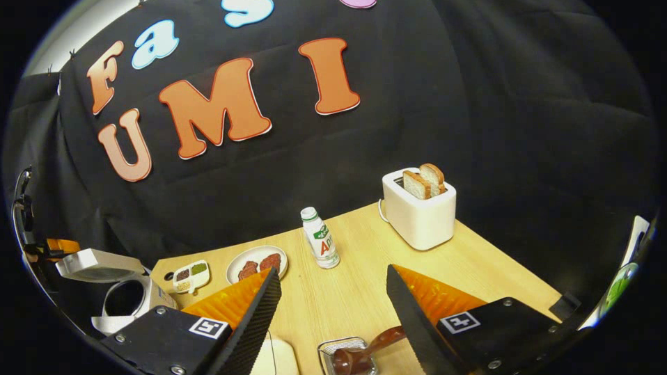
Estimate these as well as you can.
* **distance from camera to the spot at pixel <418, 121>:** 788 millimeters
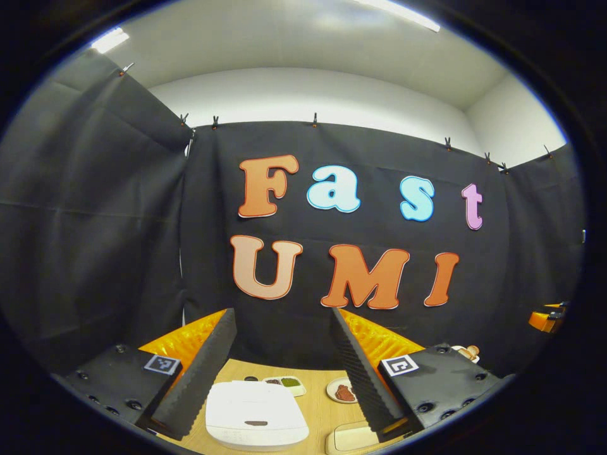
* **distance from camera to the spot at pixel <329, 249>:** 809 millimeters
